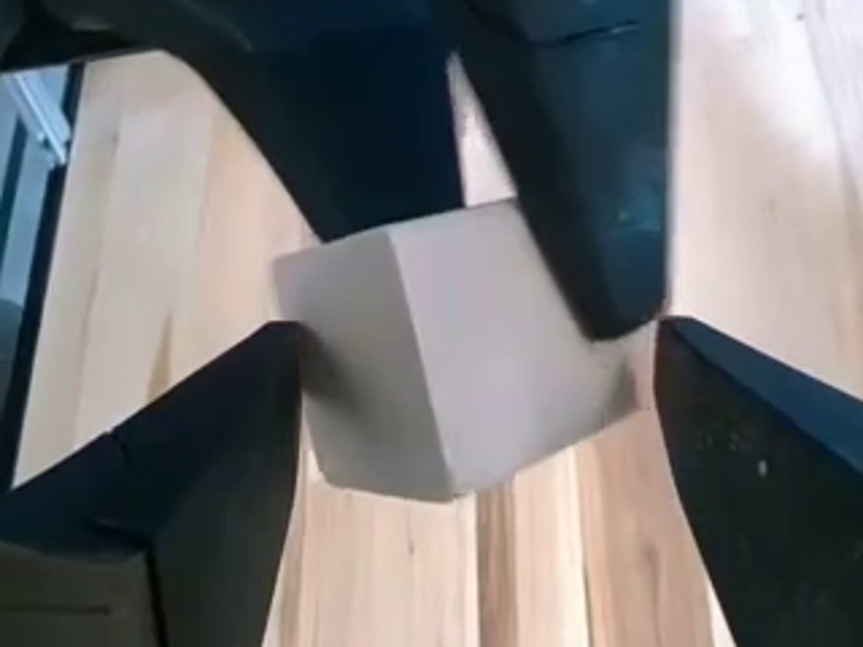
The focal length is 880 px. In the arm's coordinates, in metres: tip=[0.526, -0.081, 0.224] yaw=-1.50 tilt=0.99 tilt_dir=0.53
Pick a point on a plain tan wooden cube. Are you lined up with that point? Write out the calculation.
Plain tan wooden cube: pixel (462, 386)
Going straight down, the gripper lands at: (487, 352)
Error right in the picture ≈ 0.001 m
Error up in the picture ≈ -0.007 m
Picture right, in the arm's axes = (cos(yaw), sin(yaw)) = (cos(-1.50), sin(-1.50)) = (0.071, -0.997)
Picture up, in the arm's axes = (-sin(yaw), cos(yaw)) = (0.997, 0.071)
Move = error right × picture right + error up × picture up = 0.001 × (0.071, -0.997) + (-0.007) × (0.997, 0.071) = (-0.007, -0.001) m
New position = tip + move = (0.526, -0.081) + (-0.007, -0.001) = (0.519, -0.082) m
Length of the move = √((-0.007)² + (-0.001)²) = 0.007 m
Lined up (within 0.02 m)? 0.007 < 0.02, so yes
